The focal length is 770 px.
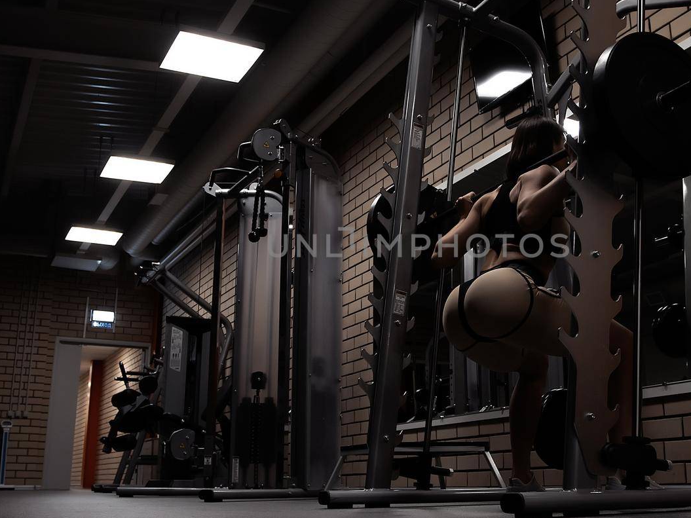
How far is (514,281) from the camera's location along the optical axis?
2300 mm

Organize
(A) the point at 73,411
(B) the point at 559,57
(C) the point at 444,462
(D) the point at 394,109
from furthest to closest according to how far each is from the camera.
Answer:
(A) the point at 73,411, (D) the point at 394,109, (C) the point at 444,462, (B) the point at 559,57

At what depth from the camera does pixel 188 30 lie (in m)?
5.97

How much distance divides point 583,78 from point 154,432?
627 centimetres

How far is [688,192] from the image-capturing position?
3.49 m

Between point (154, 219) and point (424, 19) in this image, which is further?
point (154, 219)

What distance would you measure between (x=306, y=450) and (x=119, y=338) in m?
9.01

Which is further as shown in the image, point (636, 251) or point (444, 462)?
point (444, 462)

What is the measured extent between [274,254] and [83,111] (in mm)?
3580

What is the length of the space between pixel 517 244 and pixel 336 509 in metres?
1.12

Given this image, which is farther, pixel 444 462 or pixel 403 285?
pixel 444 462

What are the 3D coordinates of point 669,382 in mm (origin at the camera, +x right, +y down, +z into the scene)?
(1583, 606, 3635)

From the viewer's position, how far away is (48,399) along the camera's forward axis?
12.0 metres

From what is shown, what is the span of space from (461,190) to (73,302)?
8658mm

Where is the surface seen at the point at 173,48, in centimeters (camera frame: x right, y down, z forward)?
(-137, -169, 627)

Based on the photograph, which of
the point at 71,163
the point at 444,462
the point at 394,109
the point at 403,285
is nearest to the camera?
the point at 403,285

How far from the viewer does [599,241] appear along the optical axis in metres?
2.09

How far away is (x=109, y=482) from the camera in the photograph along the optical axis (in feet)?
48.2

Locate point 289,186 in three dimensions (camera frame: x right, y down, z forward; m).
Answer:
(-0.35, -0.46, 4.92)

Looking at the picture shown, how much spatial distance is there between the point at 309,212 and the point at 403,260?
6.89 ft

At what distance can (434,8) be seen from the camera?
3099 millimetres

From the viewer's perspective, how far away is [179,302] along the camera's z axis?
7504mm

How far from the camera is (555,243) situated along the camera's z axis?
258cm
